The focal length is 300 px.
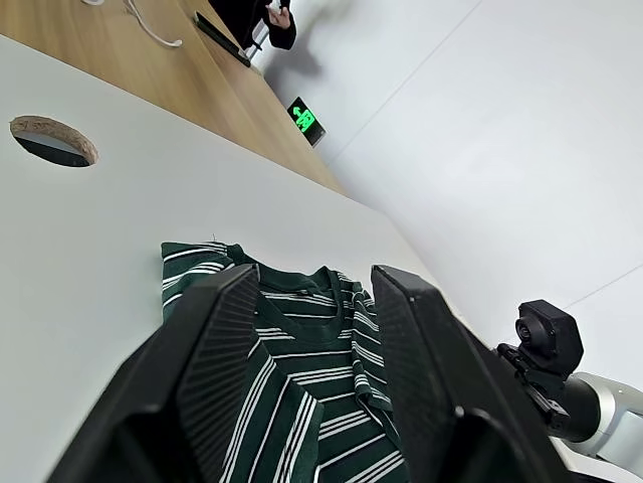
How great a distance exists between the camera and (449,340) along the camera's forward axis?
0.198 ft

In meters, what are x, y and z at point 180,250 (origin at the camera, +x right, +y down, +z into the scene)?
(-0.101, -0.005, 0.213)

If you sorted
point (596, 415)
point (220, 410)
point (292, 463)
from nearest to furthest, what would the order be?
1. point (220, 410)
2. point (292, 463)
3. point (596, 415)

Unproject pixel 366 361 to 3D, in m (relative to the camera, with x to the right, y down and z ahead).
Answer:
(0.040, 0.100, 0.291)

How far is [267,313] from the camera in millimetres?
242

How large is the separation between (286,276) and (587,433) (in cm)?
27.7

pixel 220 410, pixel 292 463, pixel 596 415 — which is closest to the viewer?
pixel 220 410

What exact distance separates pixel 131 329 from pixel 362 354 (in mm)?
200

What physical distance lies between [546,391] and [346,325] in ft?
0.561

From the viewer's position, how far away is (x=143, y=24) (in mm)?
471

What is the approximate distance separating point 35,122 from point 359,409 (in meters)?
0.316

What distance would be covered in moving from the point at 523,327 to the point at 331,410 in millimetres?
166

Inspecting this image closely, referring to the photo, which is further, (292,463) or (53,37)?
(53,37)

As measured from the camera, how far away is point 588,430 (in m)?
0.234

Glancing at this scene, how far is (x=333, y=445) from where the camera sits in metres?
0.202

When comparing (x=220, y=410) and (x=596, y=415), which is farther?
(x=596, y=415)

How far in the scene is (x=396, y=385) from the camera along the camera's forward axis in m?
0.072

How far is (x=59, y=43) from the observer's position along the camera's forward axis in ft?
0.960

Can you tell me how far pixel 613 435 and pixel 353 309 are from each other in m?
0.236

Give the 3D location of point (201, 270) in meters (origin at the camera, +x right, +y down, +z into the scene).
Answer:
(-0.084, 0.008, 0.209)

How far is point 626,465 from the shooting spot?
0.745 ft

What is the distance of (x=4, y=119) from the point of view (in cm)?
19.1

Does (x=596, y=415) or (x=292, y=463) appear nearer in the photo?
(x=292, y=463)
